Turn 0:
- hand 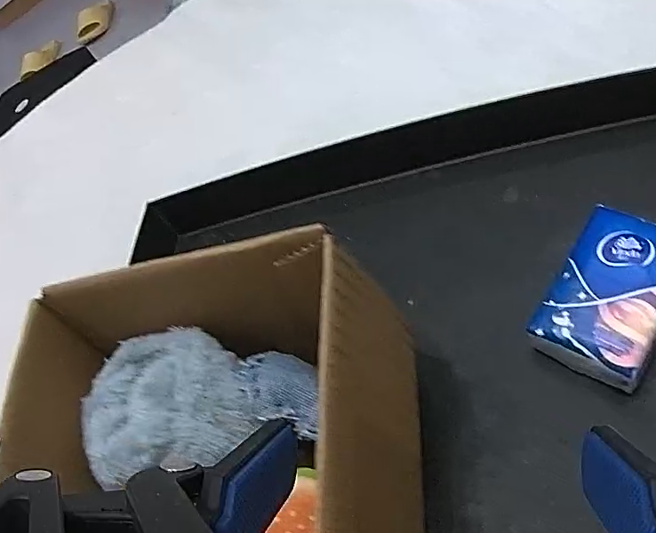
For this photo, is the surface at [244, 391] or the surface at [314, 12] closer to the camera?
the surface at [244, 391]
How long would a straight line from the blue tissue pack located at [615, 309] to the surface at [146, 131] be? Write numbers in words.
thirty-seven centimetres
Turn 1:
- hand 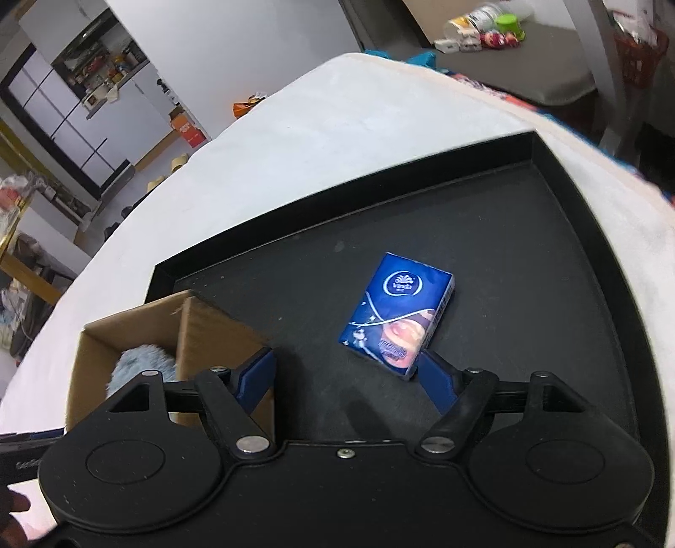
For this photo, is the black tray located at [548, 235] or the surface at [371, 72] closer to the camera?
the black tray located at [548, 235]
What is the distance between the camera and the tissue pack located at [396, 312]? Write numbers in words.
seventeen centimetres
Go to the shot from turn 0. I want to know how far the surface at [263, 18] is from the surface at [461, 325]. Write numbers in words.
thirty-four centimetres
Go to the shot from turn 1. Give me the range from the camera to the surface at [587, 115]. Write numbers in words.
thirty centimetres
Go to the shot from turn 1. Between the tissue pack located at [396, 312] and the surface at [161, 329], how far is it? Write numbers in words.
fifteen centimetres
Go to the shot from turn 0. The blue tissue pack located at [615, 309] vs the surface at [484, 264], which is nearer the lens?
the blue tissue pack located at [615, 309]
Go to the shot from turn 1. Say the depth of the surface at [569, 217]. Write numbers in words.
seventeen centimetres
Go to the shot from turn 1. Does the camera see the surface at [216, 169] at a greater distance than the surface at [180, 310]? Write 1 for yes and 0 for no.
1
